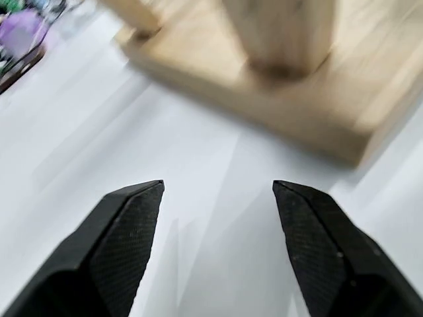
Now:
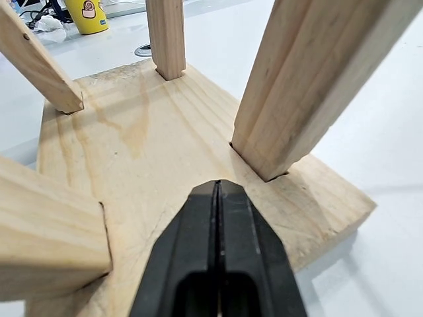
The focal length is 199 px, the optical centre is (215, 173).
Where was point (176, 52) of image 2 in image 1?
out of view
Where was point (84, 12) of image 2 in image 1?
out of view
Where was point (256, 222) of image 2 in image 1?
on the gripper
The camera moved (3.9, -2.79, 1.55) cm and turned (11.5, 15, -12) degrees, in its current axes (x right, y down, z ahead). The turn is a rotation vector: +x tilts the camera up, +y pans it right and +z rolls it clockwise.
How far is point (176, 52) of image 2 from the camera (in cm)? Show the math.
Match in image 1: out of view, so can't triangulate
Depth by eye ≈ 19.3 cm
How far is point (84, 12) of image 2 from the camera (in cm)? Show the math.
Match in image 1: out of view, so can't triangulate
Depth by eye ≈ 46.1 cm
